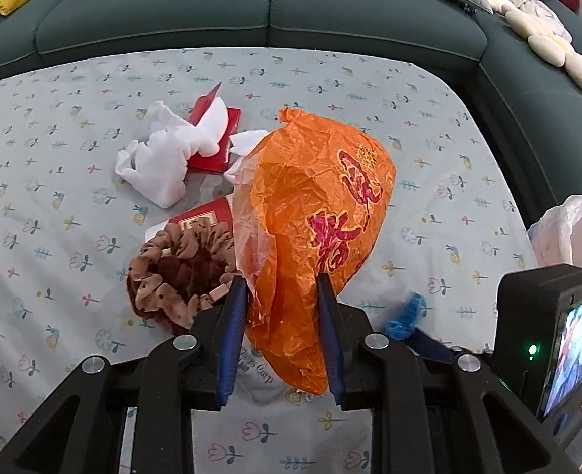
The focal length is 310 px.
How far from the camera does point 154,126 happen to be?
267 mm

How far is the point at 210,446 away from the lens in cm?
17.8

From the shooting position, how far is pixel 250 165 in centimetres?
12.6

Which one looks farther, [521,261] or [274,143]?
[521,261]

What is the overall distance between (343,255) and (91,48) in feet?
2.878

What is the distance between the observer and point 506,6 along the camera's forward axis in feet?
2.378

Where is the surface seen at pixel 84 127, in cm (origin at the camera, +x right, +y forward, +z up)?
(-23.8, 28.4, 12.0)

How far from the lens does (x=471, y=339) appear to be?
0.770 feet

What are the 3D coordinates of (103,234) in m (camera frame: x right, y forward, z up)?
(-0.163, 0.236, -0.002)

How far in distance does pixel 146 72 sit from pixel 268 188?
0.341 metres

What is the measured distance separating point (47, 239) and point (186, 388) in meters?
0.256

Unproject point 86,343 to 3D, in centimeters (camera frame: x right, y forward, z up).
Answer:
(-15.7, 19.4, -8.8)

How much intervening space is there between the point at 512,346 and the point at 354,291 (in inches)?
6.24

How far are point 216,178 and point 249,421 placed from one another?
20.8cm

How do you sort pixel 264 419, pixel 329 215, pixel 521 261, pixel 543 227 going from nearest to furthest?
pixel 329 215, pixel 264 419, pixel 521 261, pixel 543 227

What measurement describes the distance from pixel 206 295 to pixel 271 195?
8.8 cm

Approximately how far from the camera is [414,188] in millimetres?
298

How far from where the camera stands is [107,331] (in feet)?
0.662

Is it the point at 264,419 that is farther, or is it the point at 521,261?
the point at 521,261

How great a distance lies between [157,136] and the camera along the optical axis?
0.793ft

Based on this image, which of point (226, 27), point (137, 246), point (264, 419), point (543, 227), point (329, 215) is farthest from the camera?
point (226, 27)

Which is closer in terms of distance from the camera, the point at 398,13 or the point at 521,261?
the point at 521,261

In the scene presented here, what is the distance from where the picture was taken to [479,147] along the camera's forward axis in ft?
1.125
